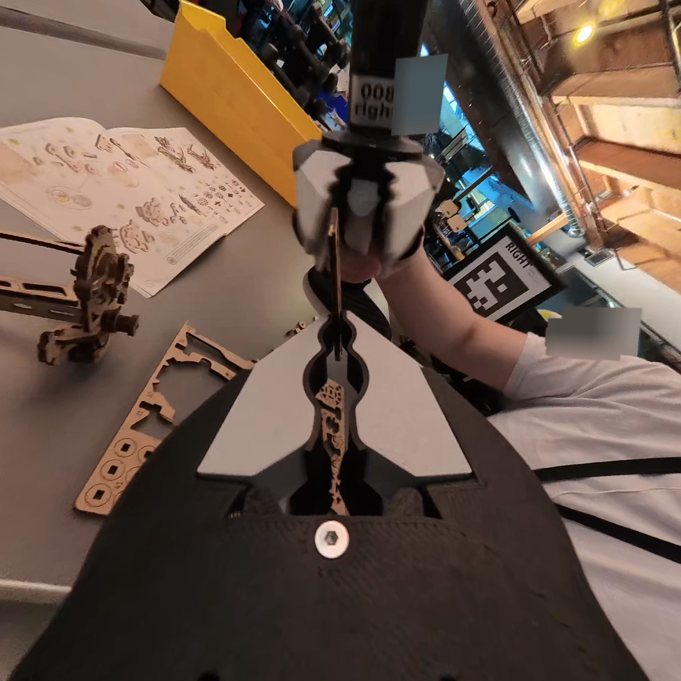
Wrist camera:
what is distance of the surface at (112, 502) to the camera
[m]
0.143 m

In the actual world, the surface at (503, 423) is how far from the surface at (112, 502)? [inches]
17.1 in

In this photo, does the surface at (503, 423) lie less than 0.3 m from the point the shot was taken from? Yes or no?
No

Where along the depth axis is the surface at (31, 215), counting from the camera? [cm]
19.1 cm

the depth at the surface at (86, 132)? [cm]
24.5 cm

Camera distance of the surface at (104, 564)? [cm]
5.1 cm

